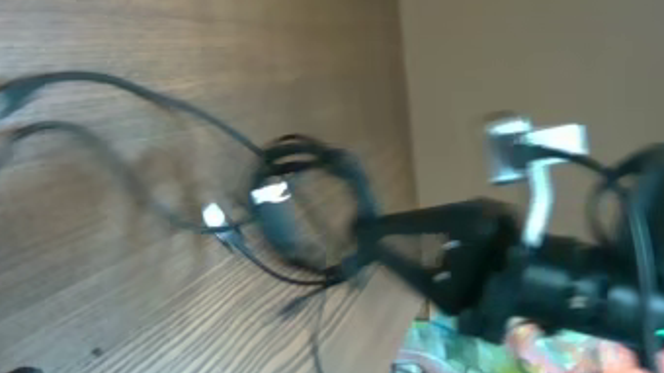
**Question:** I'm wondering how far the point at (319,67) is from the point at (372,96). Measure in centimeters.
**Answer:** About 17.3 cm apart.

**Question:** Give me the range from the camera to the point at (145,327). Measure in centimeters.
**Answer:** About 37.0 cm.

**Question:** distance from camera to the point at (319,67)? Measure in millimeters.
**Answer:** It's 636 mm away.

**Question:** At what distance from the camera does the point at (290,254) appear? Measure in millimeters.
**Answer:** 552 mm, roughly.

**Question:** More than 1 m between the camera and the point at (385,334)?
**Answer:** nope

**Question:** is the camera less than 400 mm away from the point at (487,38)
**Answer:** nope

